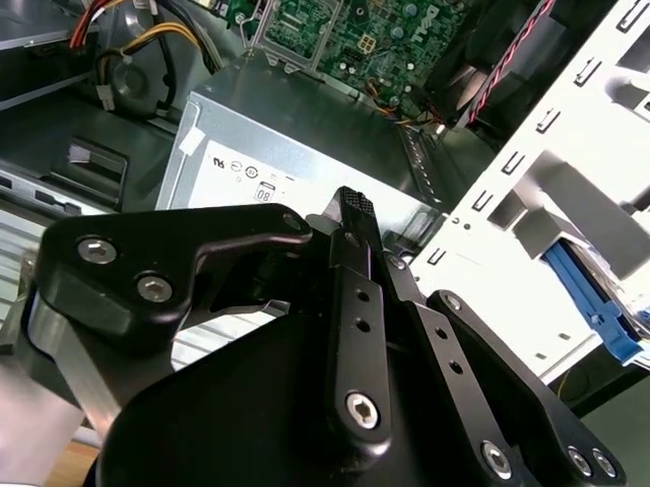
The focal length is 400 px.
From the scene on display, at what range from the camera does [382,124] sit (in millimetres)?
303

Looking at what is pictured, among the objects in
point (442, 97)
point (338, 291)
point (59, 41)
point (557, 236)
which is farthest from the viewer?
point (557, 236)

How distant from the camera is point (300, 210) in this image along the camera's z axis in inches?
8.58

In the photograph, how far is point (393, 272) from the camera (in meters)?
0.12

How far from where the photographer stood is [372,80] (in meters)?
0.31

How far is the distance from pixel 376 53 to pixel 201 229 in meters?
0.26

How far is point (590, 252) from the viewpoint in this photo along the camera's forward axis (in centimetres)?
35.2

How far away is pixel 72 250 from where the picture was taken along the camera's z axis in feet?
0.23

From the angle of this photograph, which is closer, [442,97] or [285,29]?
[442,97]

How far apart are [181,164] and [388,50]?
7.21 inches

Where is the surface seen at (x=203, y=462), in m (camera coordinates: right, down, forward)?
(-0.016, 0.030, 0.054)

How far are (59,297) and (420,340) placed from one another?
0.07 meters

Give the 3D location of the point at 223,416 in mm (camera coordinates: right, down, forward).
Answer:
(-15, 27, 62)

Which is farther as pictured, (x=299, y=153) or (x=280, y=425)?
(x=299, y=153)

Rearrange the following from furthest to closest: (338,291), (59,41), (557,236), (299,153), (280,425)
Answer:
(557,236) → (59,41) → (299,153) → (338,291) → (280,425)

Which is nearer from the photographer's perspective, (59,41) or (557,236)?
(59,41)

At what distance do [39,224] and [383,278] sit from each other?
196mm

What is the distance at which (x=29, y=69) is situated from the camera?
247 millimetres

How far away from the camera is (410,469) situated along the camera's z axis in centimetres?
6.7

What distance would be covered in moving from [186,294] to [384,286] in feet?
0.20

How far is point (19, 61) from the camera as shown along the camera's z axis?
23.5cm

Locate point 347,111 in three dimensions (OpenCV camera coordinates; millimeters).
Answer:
(17, -93, 285)

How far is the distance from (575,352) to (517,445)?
48.9cm
